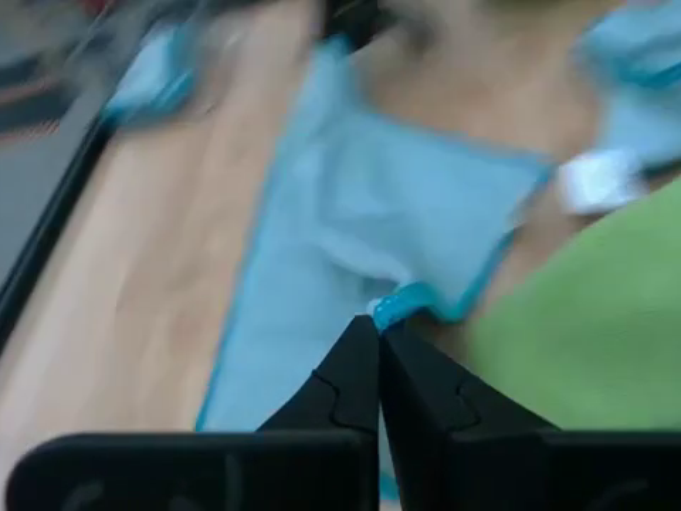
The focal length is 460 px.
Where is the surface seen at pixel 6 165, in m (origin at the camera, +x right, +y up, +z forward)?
(-1.790, 0.483, 2.420)

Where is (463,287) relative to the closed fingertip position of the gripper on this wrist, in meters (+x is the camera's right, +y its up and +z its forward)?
(0.073, -0.001, 0.198)

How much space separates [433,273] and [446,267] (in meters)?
0.01

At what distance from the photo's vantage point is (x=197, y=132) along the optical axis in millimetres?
514

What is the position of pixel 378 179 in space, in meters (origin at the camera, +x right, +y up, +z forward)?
(0.031, 0.062, 0.376)

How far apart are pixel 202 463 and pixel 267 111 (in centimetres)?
49.8

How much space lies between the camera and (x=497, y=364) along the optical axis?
244 mm

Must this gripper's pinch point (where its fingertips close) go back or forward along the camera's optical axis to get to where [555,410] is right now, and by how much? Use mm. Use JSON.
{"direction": "forward", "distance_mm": 118}

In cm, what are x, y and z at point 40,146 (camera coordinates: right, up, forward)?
(-160.1, 57.9, 241.6)

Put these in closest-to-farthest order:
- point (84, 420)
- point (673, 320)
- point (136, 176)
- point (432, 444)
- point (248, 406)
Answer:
point (432, 444) < point (673, 320) < point (248, 406) < point (84, 420) < point (136, 176)

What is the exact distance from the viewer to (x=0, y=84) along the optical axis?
3088 millimetres

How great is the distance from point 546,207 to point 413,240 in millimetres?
96

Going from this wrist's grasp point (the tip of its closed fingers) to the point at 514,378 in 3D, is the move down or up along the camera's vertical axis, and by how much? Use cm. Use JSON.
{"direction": "down", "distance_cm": 4.4}

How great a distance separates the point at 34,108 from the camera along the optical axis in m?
2.71

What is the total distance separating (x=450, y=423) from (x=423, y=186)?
0.32 metres

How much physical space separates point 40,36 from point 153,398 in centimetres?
395.2

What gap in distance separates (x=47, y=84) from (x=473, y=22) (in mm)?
3205

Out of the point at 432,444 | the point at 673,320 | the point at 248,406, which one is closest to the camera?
the point at 432,444

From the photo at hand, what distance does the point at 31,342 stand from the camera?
0.41m

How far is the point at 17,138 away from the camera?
2558mm

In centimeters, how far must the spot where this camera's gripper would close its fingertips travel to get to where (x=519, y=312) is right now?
16.8

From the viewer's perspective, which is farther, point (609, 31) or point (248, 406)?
point (609, 31)

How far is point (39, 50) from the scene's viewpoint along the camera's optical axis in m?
3.16

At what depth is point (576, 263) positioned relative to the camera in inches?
10.05

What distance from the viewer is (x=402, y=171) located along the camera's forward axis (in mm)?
376

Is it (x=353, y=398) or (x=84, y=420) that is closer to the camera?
(x=353, y=398)

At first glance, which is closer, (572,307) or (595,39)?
(572,307)
